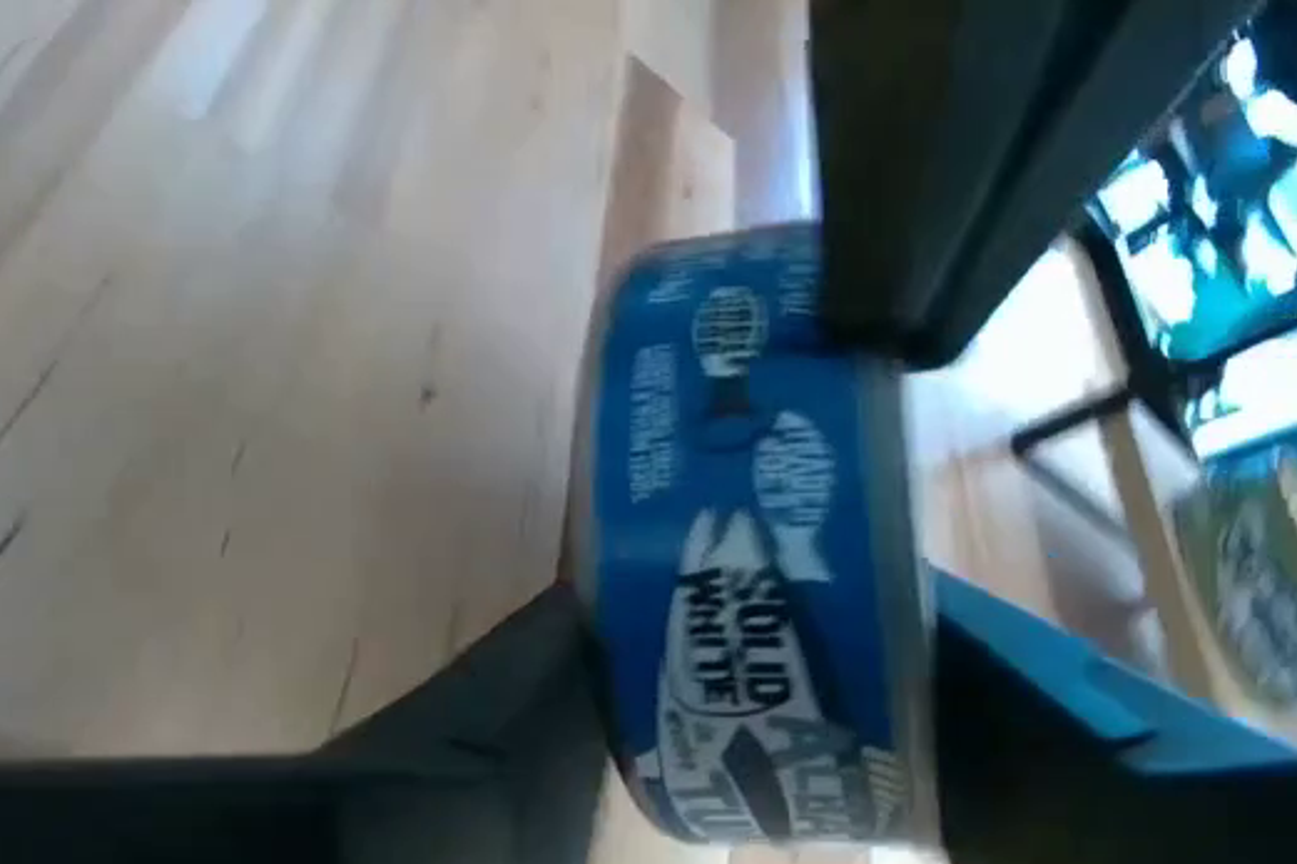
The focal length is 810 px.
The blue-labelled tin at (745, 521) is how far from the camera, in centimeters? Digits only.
7.6
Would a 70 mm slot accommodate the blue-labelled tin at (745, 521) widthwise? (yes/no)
Yes.
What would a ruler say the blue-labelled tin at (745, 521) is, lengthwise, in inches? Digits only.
2.6
